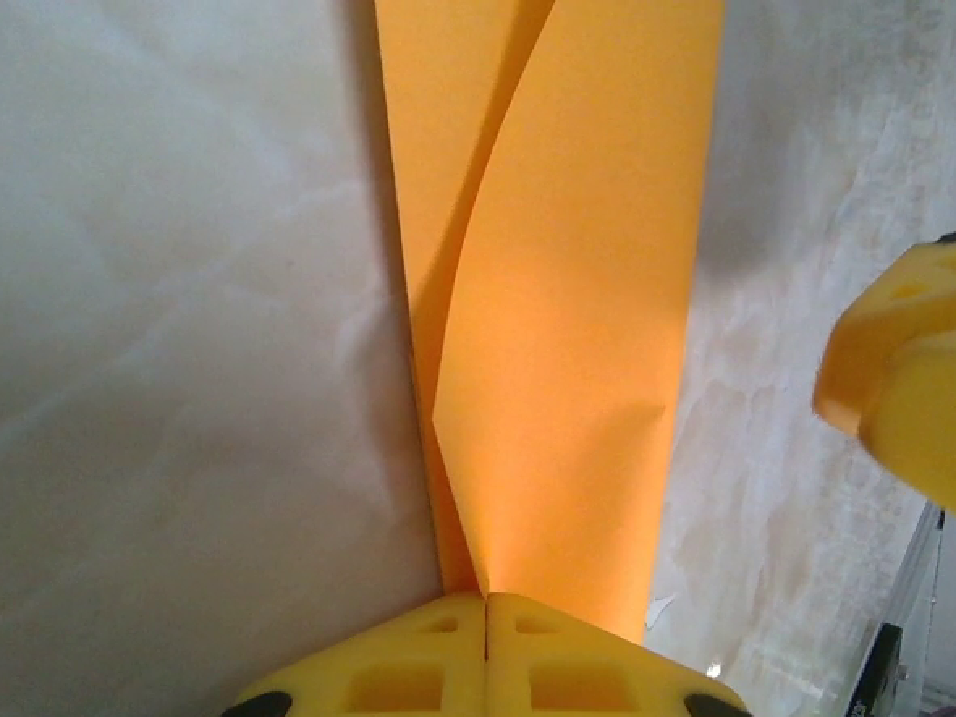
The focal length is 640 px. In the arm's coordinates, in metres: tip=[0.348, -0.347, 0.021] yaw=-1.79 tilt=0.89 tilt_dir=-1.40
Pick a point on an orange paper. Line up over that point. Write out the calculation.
Orange paper: pixel (550, 122)
Spot straight below the gripper: (465, 616)
Offset right in the picture ≈ 0.011 m
Offset up in the picture ≈ 0.072 m
Picture right, in the arm's axes = (cos(yaw), sin(yaw)) = (cos(-1.79), sin(-1.79)) = (-0.217, -0.976)
Picture up, in the arm's axes = (-sin(yaw), cos(yaw)) = (0.976, -0.217)
Move = offset right × picture right + offset up × picture up = 0.011 × (-0.217, -0.976) + 0.072 × (0.976, -0.217) = (0.068, -0.026) m
Target = tip + move = (0.348, -0.347) + (0.068, -0.026) = (0.416, -0.373) m
Distance to move = √(0.068² + (-0.026)²) = 0.073 m
Lined up before moving (within 0.02 m)? 0.073 ≥ 0.02, so no
